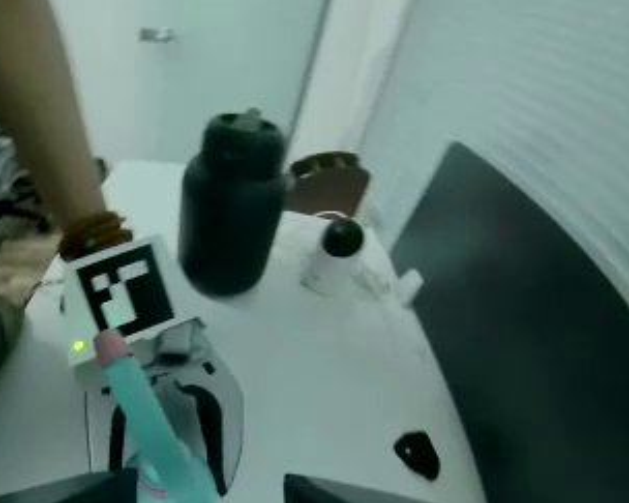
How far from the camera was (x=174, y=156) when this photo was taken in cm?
164.3

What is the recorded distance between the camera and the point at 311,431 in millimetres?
304

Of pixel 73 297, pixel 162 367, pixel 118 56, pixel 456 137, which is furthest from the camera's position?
pixel 118 56

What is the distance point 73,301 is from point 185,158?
170.9cm

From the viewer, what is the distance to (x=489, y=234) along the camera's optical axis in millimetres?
411

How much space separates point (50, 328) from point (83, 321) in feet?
0.710

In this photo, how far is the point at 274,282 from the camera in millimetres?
474

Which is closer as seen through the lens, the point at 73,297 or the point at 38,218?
the point at 73,297

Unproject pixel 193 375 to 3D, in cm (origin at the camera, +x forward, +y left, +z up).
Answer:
(20.0, 8.4, -8.8)

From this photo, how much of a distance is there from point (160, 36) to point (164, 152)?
603 mm

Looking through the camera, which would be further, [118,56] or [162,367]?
[118,56]

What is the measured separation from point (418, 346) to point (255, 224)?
30.1 cm

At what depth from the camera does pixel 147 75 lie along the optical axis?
1.375 meters

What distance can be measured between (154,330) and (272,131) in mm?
250

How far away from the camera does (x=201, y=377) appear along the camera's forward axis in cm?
20.2

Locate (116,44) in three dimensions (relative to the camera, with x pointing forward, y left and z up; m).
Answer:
(1.259, 0.860, 1.085)

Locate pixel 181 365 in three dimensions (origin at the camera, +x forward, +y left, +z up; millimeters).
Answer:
(196, 92, -79)

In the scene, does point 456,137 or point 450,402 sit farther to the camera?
point 456,137

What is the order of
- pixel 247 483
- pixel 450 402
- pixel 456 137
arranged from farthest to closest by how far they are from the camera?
pixel 456 137 → pixel 450 402 → pixel 247 483

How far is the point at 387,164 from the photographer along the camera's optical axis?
728 mm

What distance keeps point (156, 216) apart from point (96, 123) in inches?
56.72

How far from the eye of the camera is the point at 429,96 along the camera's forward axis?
2.034 ft

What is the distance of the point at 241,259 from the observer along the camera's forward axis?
387 mm
